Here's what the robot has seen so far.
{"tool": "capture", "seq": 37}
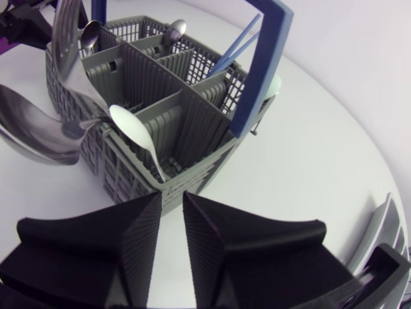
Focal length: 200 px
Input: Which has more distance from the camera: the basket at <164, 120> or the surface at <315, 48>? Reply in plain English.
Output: From the camera's viewpoint, the farther of the surface at <315, 48> and the basket at <164, 120> is the surface at <315, 48>.
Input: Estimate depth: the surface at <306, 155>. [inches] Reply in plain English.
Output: Looking through the camera, the surface at <306, 155> is about 12.9 inches away.
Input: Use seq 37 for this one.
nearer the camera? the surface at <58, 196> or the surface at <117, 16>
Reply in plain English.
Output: Of the surface at <117, 16> and the surface at <58, 196>, the one nearer the lens is the surface at <58, 196>.
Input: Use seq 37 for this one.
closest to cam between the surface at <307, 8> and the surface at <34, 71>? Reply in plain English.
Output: Weighing the surface at <307, 8> against the surface at <34, 71> for camera distance, the nearer is the surface at <34, 71>.
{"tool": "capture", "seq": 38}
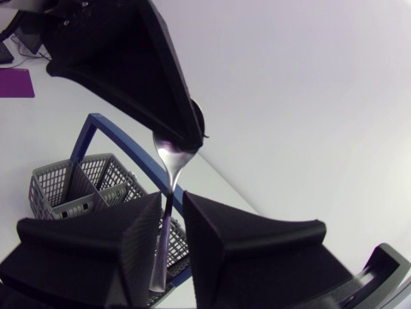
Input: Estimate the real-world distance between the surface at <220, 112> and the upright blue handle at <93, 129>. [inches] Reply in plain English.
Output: Between the surface at <220, 112> and the upright blue handle at <93, 129>, the distance is 23.6 inches.
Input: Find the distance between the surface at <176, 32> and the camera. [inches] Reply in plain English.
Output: Looking through the camera, the surface at <176, 32> is about 31.4 inches away.
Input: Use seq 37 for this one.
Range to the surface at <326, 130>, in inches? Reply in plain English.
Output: The camera is separated from the surface at <326, 130> by 15.7 inches.
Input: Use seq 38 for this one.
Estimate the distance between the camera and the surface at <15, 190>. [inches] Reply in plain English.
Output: The surface at <15, 190> lies at roughly 8.7 inches from the camera.
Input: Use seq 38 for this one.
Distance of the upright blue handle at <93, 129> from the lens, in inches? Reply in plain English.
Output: Looking through the camera, the upright blue handle at <93, 129> is about 8.3 inches away.
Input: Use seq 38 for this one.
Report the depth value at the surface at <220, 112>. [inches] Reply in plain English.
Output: Along the camera's viewing axis, the surface at <220, 112> is 29.9 inches out.
